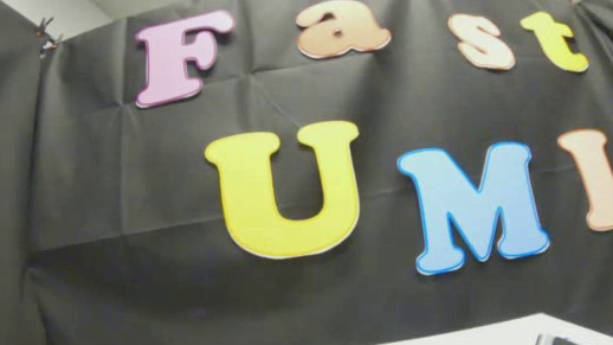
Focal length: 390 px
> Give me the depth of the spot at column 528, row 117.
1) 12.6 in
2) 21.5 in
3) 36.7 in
3) 36.7 in
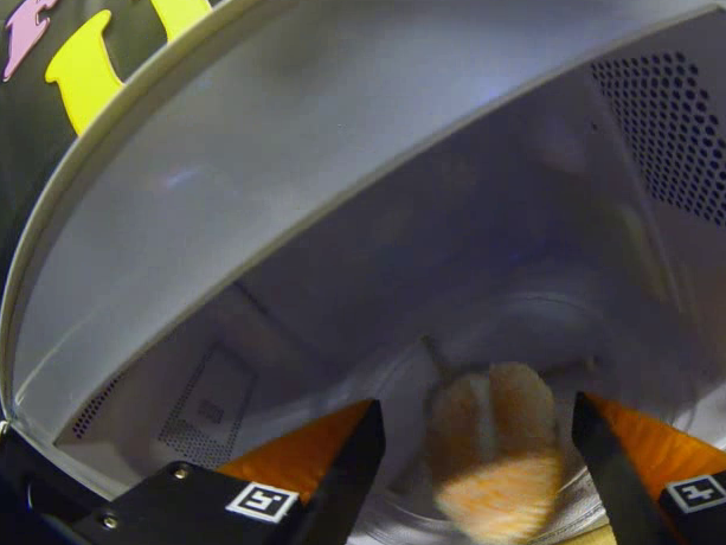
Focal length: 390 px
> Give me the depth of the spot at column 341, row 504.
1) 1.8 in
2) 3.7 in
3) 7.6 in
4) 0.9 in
2) 3.7 in
